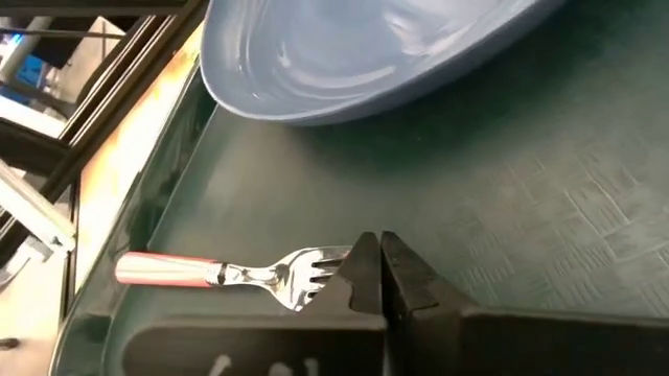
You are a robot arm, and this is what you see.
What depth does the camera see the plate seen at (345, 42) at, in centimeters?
18.7 cm.
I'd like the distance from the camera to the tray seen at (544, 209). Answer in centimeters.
10.6 cm.
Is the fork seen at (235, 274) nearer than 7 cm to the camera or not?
Nope.
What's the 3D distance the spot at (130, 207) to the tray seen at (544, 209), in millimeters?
241 mm.
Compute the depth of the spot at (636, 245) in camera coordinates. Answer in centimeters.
9.1 cm.
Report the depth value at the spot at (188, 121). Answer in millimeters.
244 mm.
